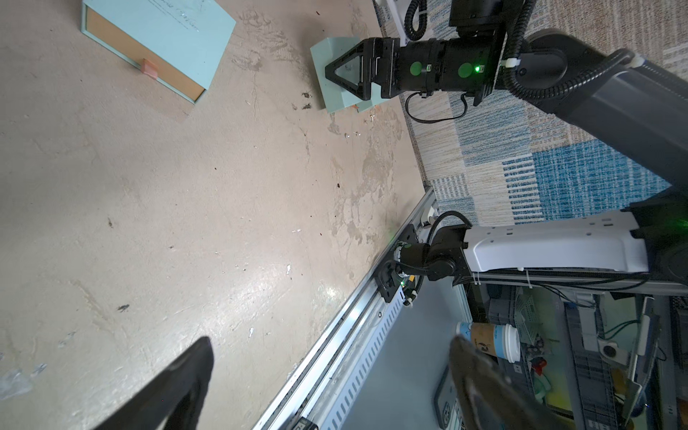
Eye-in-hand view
Prompt: Which side of the fingers is the mint-green box at (340, 101) on, and how far over?
Response: right 0.5 inches

Prompt: Up or down relative to the camera picture to get the arm pointing at the mint-green box at (340, 101)?
A. up
B. down
Response: A

Prompt: Is the mint-green box at (340, 101) still farther away than 20 inches along the line the tool tip is pointing?
A. No
B. Yes
Response: A

